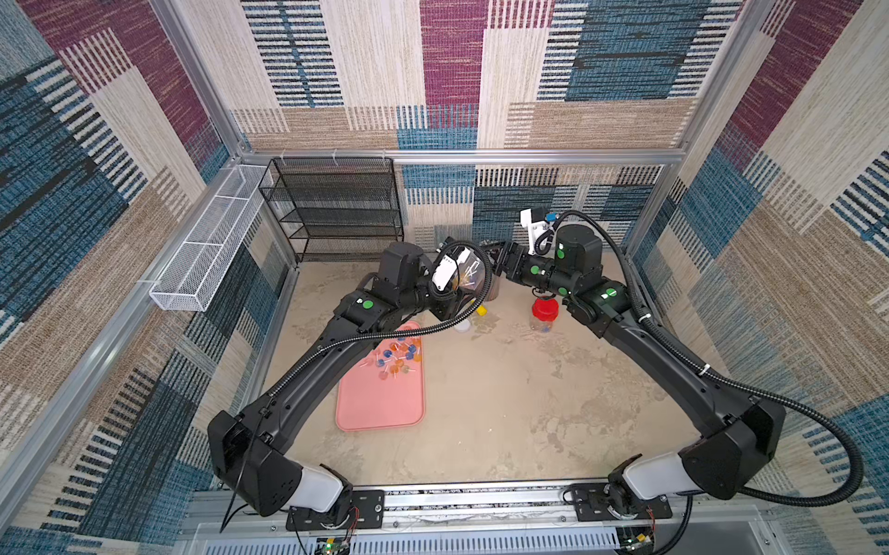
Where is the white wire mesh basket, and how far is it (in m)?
(187, 281), 0.714 m
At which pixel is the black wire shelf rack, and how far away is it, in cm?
(322, 206), 110.6 cm
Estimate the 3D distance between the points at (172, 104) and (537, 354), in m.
1.041
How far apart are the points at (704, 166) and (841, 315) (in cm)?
47.1
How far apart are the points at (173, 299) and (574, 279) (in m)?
0.749
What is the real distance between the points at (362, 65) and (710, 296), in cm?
101.5
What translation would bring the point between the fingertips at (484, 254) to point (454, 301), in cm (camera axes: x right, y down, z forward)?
-6.2, 9.3, -7.8
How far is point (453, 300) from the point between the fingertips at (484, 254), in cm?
13.8
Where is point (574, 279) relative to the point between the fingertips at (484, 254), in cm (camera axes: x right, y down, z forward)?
12.2, 5.5, -17.0
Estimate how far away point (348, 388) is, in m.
0.922
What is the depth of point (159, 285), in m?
0.649
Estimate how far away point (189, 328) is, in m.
0.776
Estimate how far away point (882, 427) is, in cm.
54.4
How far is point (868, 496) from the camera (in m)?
0.568
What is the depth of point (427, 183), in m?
1.062
